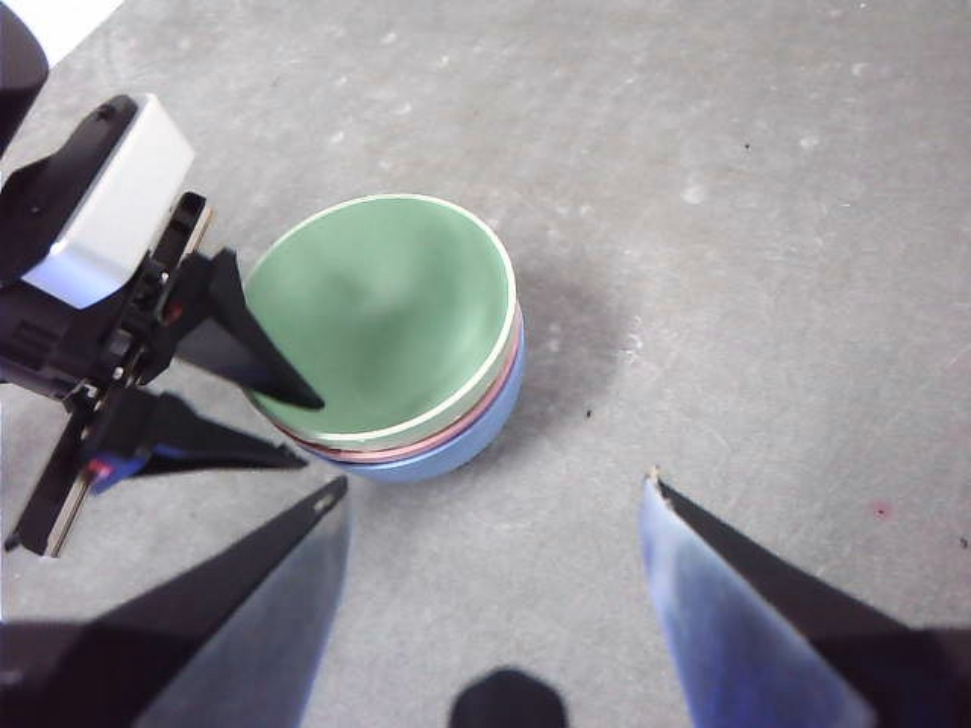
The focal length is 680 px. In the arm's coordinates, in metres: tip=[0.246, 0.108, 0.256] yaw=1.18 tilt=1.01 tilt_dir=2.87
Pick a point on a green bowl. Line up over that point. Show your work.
Green bowl: pixel (386, 296)
Where the gripper would land: (587, 713)
Offset right in the image ≈ -0.100 m
Offset up in the image ≈ 0.216 m
Image right, in the arm's axes = (cos(yaw), sin(yaw)) = (cos(1.18), sin(1.18)) = (0.381, 0.925)
Image up, in the arm's axes = (-sin(yaw), cos(yaw)) = (-0.925, 0.381)
Move = offset right * image right + offset up * image up = -0.100 * (0.381, 0.925) + 0.216 * (-0.925, 0.381) = (-0.238, -0.010) m
New position = tip + move = (0.246, 0.108) + (-0.238, -0.010) = (0.008, 0.098) m
Distance to move = sqrt((-0.238)^2 + (-0.010)^2) = 0.238 m
Already lined up (within 0.02 m)? 0.238 >= 0.02, so no
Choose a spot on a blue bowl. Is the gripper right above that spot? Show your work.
Blue bowl: pixel (452, 454)
Where the gripper would land: (587, 713)
Offset right in the image ≈ -0.056 m
Offset up in the image ≈ 0.110 m
Image right, in the arm's axes = (cos(yaw), sin(yaw)) = (cos(1.18), sin(1.18)) = (0.381, 0.925)
Image up, in the arm's axes = (-sin(yaw), cos(yaw)) = (-0.925, 0.381)
Move = offset right * image right + offset up * image up = -0.056 * (0.381, 0.925) + 0.110 * (-0.925, 0.381) = (-0.123, -0.010) m
New position = tip + move = (0.246, 0.108) + (-0.123, -0.010) = (0.123, 0.098) m
Distance to move = sqrt((-0.123)^2 + (-0.010)^2) = 0.123 m
Lined up (within 0.02 m)? 0.123 >= 0.02, so no
